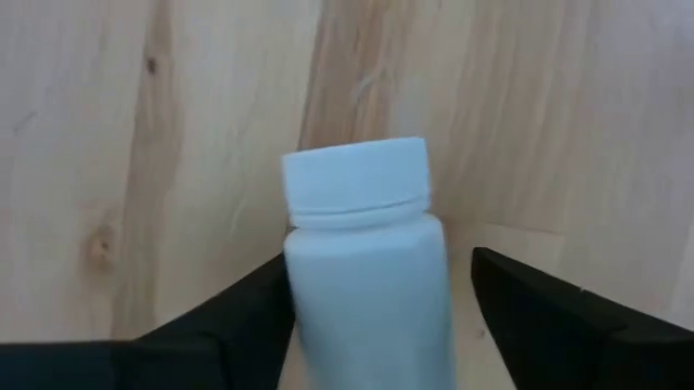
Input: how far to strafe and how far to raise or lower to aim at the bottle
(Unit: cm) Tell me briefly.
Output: Shift 0.7 cm to the left and 2.0 cm up.
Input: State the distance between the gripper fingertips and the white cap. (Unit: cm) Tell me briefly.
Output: Around 4.2 cm, I'd say.
